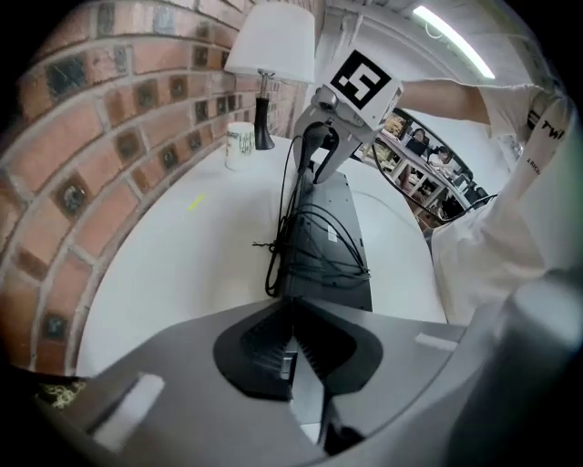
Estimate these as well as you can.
- Guess how far the surface at (277, 140) is from the lens. (Unit: cm) Return JSON.
- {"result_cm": 42.3}
- depth from camera for the surface at (220, 134)
(Unit: cm) Return JSON.
- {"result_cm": 32.2}
- Judge whether the surface at (243, 293) lies more than 10 centimeters away from the camera. Return JSON.
- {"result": true}
- How distant is the surface at (277, 140) from the surface at (232, 305) (cm)? Return JSON.
- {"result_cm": 48.8}
- Camera distance of the surface at (204, 115) (cm)? Return JSON.
- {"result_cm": 23.0}
- Find the depth of the surface at (232, 305). (Unit: cm) Return JSON.
- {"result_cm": 13.6}
